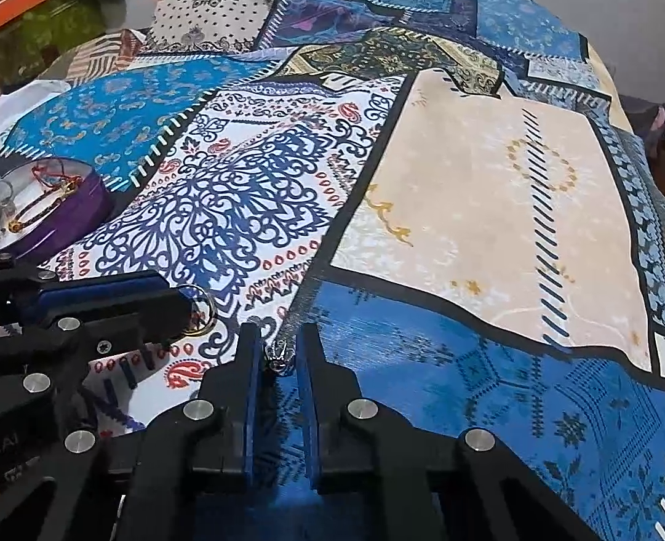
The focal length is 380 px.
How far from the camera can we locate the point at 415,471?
0.065m

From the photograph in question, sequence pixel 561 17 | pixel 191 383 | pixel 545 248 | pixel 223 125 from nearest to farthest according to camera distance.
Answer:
1. pixel 191 383
2. pixel 545 248
3. pixel 223 125
4. pixel 561 17

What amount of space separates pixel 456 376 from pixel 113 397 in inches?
4.63

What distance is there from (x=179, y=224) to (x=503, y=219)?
0.162 metres

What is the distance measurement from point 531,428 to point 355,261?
9.1 centimetres

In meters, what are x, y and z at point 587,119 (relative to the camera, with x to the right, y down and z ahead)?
(0.236, -0.126, 0.266)

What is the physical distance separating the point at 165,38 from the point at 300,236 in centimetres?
56.1

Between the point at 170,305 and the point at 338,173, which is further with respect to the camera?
the point at 338,173

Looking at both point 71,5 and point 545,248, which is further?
point 71,5

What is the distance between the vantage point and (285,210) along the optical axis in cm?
16.8

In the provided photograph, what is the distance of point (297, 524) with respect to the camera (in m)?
0.082

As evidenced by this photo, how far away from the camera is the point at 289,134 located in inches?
7.66

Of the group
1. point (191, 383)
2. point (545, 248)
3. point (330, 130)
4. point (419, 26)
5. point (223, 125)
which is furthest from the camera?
point (419, 26)

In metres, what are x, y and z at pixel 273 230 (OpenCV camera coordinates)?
(-0.025, -0.017, 0.161)

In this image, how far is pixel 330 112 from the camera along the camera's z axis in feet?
0.674

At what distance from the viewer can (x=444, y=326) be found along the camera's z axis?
0.133m

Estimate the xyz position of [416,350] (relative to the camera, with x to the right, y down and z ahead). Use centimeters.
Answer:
(2.9, 2.7, 12.6)

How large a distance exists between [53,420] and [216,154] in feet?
0.738

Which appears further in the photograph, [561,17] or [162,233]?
[561,17]

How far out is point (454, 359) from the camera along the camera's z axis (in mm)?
125

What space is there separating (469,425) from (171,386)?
9.9cm

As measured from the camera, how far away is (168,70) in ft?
1.173

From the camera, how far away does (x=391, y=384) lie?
0.386 ft
